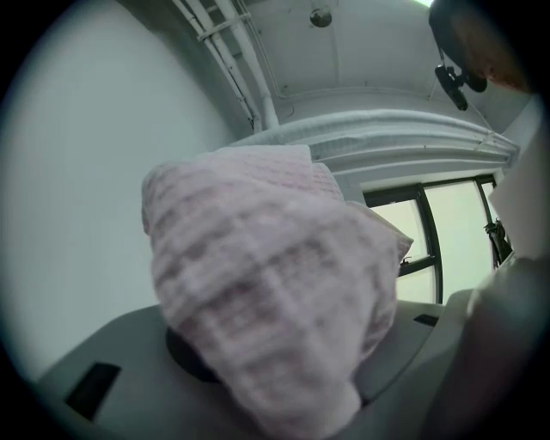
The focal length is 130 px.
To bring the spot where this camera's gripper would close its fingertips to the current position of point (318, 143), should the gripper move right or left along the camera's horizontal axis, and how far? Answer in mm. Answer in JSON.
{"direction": "right", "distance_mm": 317}

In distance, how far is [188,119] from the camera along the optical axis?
66.6 cm

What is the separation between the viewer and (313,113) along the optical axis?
1.190 m

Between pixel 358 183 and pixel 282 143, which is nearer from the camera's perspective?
pixel 282 143

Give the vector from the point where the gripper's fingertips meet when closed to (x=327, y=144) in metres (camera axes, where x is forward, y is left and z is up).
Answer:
(0.731, -0.390, 0.625)

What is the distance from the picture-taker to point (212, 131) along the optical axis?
3.054 ft

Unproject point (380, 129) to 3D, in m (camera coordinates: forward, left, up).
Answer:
(0.677, -0.785, 0.685)

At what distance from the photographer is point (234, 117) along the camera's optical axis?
135.4 centimetres

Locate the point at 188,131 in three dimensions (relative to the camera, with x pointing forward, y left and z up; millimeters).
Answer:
(672, 575, 610)

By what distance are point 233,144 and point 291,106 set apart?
1123 millimetres

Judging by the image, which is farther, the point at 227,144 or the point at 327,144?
the point at 227,144

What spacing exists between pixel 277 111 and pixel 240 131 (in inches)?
21.24

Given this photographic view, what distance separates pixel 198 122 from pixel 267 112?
1.810ft

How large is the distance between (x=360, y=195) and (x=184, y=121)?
4.892ft

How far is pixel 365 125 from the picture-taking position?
2.084 ft

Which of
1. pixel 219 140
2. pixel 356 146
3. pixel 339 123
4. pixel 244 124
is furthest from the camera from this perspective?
pixel 244 124

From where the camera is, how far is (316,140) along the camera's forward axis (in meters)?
0.817

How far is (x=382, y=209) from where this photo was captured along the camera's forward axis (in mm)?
1177

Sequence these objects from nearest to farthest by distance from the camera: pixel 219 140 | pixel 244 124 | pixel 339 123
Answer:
pixel 339 123, pixel 219 140, pixel 244 124

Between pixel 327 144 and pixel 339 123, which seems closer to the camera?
pixel 339 123

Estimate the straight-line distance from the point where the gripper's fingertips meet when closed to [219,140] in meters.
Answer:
1.307

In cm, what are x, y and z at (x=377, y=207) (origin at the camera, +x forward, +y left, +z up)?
(119.8, -113.5, 15.3)

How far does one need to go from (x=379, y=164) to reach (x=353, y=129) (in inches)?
24.38

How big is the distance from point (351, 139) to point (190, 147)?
1.132 m

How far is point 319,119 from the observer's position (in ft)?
2.190

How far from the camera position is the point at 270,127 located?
0.805 metres
